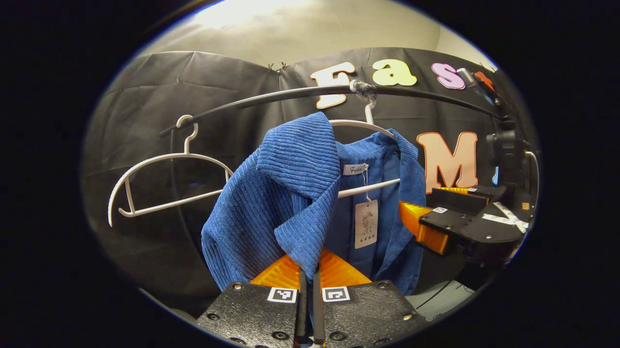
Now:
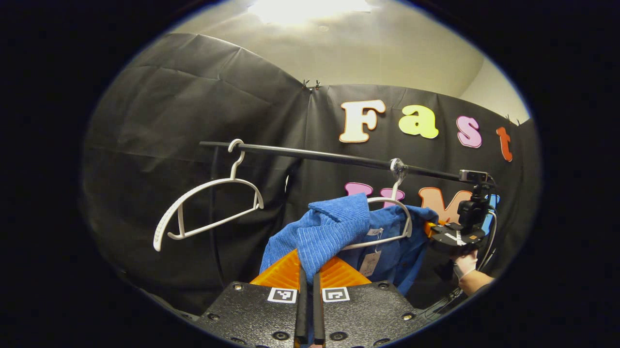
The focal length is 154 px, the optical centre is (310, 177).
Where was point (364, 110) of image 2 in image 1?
[334, 74]
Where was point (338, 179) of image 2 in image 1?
hidden
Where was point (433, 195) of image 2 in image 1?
[434, 141]
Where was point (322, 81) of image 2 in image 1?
[288, 62]
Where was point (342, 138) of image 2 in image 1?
[319, 105]
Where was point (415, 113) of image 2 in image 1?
[387, 66]
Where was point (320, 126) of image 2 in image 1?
[295, 102]
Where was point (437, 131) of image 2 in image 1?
[414, 78]
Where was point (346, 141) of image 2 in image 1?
[323, 107]
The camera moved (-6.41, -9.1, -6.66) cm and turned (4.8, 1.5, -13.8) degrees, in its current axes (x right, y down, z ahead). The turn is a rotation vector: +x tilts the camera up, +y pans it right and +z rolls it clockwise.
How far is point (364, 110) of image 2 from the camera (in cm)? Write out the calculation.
Match in image 1: (334, 74)
Lens distortion: too large to triangulate
Estimated depth ≈ 82.3 cm
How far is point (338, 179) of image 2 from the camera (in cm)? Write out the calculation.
Match in image 1: hidden, so can't triangulate
Estimated depth ≈ 84.6 cm
